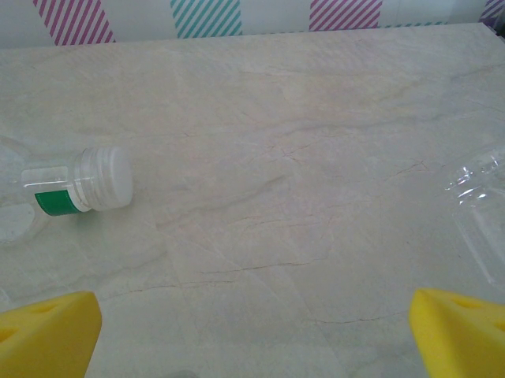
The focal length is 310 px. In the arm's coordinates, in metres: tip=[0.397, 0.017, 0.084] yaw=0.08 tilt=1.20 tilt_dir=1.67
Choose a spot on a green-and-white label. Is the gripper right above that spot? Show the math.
Green-and-white label: at (55, 202)
Spot straight below the gripper: (262, 367)
Offset right in the picture ≈ -0.118 m
Offset up in the picture ≈ 0.081 m
Picture right, in the arm's axes = (cos(yaw), sin(yaw)) = (cos(0.08), sin(0.08)) = (0.997, 0.080)
Picture up, in the arm's axes = (-sin(yaw), cos(yaw)) = (-0.080, 0.997)
Move = offset right * picture right + offset up * picture up = -0.118 * (0.997, 0.080) + 0.081 * (-0.080, 0.997) = (-0.124, 0.071) m
New position = tip + move = (0.397, 0.017) + (-0.124, 0.071) = (0.273, 0.088) m
Distance to move = sqrt((-0.124)^2 + 0.071^2) = 0.143 m
Lined up (within 0.02 m)? 0.143 >= 0.02, so no
